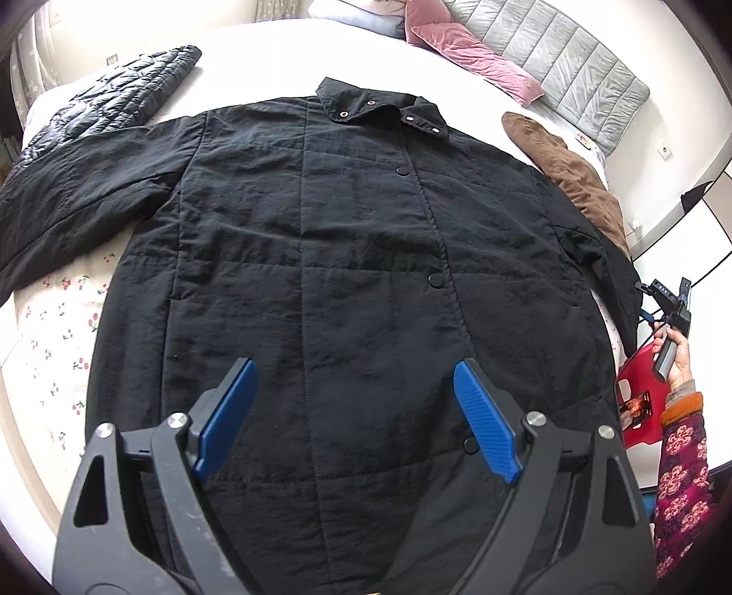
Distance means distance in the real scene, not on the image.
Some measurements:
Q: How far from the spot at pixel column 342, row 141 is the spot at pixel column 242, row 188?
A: 6.5 in.
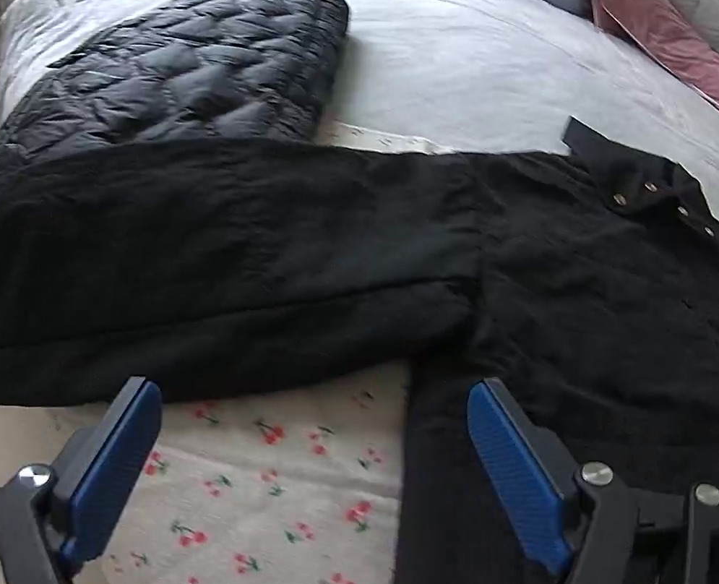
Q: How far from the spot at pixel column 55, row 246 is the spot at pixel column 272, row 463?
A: 7.5 in.
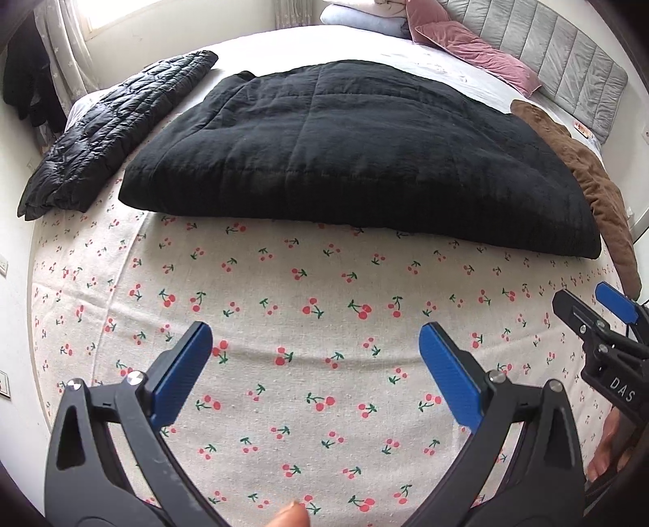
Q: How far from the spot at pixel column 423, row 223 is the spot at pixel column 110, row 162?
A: 16.8 in.
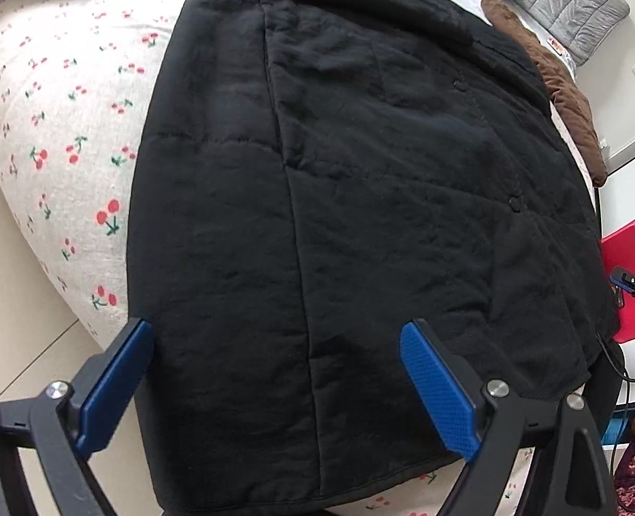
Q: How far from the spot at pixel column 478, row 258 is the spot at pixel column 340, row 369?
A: 5.4 in.
